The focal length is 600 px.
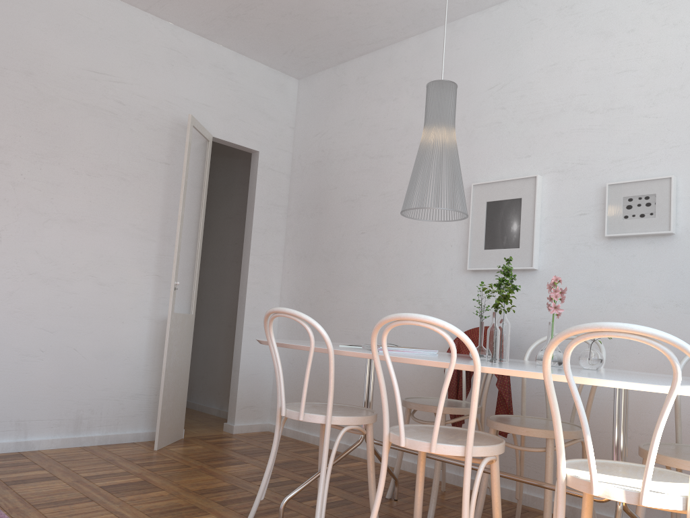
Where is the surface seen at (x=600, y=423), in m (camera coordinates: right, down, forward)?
(1.26, 0.76, 2.94)

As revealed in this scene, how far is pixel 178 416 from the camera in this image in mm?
4117

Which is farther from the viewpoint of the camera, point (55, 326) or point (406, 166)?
point (406, 166)

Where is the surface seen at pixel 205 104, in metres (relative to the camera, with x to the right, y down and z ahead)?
(-1.03, -1.22, 4.42)

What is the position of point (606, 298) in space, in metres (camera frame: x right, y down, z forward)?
(1.31, 0.15, 3.00)

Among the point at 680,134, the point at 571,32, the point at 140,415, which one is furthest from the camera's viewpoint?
the point at 140,415

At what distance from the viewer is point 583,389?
3.02 metres

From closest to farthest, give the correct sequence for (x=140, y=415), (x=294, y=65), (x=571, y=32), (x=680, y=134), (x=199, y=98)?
(x=680, y=134) < (x=571, y=32) < (x=140, y=415) < (x=199, y=98) < (x=294, y=65)

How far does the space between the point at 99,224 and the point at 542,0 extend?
3036 millimetres

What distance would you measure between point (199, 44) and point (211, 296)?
7.46 ft

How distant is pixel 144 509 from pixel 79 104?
252 centimetres

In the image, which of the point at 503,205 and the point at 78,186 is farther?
the point at 78,186

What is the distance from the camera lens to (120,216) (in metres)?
3.95

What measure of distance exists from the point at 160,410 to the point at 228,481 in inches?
33.7

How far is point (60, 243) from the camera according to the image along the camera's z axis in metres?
3.68

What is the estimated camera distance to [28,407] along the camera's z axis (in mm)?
3542

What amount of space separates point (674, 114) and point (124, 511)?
3.12 m

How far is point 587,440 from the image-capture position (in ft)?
4.97

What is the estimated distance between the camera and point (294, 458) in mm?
3858

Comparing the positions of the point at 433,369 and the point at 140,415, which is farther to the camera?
the point at 140,415

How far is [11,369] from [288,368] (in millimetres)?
1937

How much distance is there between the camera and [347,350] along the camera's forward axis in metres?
2.32

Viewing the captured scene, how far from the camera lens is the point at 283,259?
193 inches
